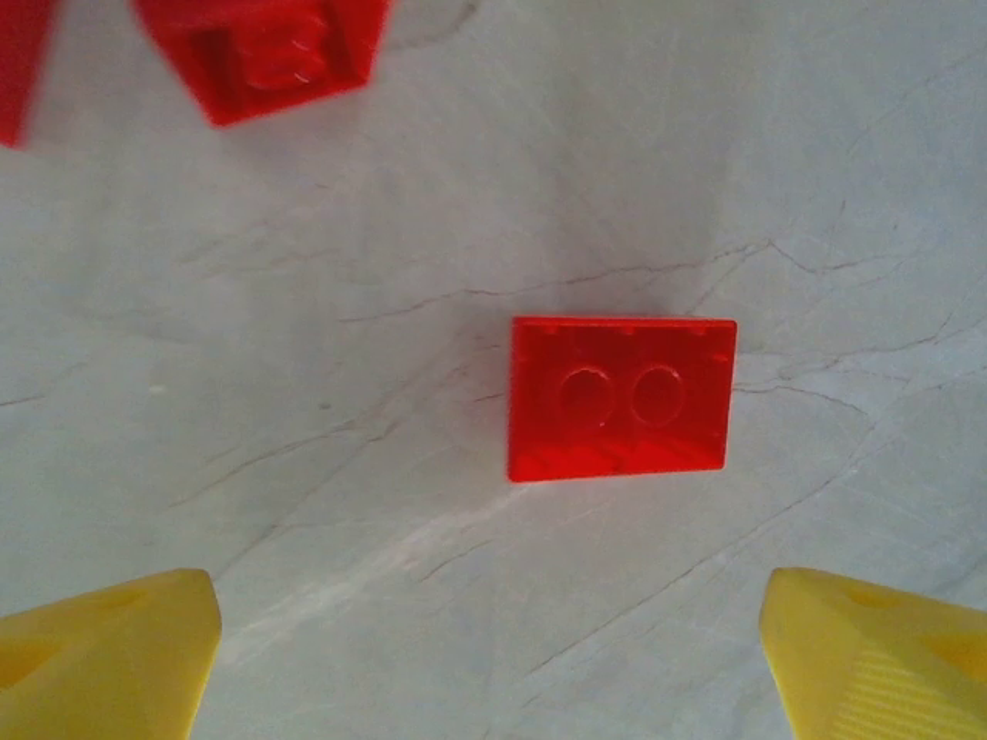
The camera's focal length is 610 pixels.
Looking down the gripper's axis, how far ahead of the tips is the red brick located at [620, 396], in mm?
38 millimetres.
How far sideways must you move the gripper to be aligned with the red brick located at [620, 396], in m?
Right 0.026 metres.
